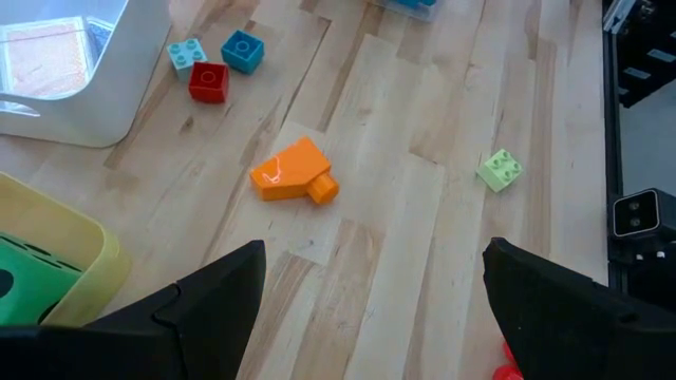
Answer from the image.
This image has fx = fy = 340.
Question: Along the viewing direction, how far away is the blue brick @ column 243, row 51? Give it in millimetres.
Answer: The camera is 349 mm from the blue brick @ column 243, row 51.

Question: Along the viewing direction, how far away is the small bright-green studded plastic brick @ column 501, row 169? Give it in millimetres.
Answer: The camera is 347 mm from the small bright-green studded plastic brick @ column 501, row 169.

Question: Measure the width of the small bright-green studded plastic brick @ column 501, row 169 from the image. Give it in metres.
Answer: Close to 0.038 m.

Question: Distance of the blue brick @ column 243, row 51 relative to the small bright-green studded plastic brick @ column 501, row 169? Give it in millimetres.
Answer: It's about 290 mm.

